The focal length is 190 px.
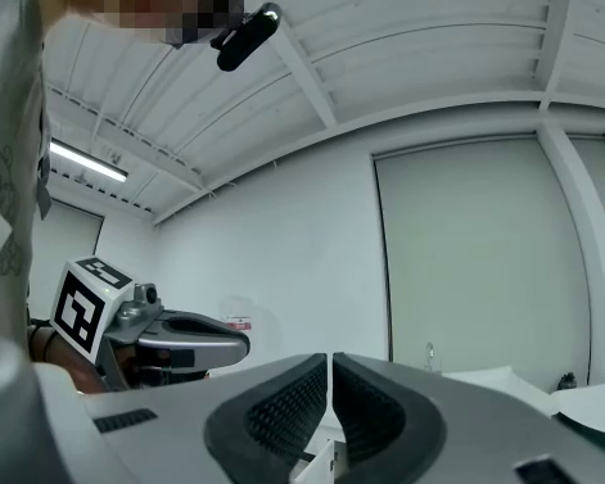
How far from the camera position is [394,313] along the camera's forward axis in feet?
3.74

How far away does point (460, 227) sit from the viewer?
106.4 centimetres

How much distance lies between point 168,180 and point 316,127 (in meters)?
2.04

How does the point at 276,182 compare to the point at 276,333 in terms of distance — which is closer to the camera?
the point at 276,333

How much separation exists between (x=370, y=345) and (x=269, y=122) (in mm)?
1940

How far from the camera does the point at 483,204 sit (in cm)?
100.9

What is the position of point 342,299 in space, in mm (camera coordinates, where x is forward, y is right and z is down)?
(1227, 261, 384)

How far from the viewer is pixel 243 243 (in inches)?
73.38

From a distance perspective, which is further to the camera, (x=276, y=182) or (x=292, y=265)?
(x=276, y=182)

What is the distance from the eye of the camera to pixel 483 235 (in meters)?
0.97

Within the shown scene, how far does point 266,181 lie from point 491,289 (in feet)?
6.85

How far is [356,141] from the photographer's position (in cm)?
149.8

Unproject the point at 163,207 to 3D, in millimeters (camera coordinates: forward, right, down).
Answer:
(2968, -2336, -611)

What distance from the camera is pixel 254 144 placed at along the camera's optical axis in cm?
184.1

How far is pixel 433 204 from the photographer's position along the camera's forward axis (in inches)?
47.32

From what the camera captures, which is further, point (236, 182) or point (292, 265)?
point (236, 182)

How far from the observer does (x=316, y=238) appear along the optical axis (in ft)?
4.79

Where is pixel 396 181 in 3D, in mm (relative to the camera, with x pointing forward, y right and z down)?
(1398, 727, -490)

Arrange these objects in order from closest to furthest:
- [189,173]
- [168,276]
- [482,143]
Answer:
[482,143] < [189,173] < [168,276]

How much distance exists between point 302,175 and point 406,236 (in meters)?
1.04

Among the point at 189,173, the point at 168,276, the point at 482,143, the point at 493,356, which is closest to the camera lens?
the point at 493,356

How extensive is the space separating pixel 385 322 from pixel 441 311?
0.37m

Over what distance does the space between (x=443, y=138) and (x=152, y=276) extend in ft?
14.25
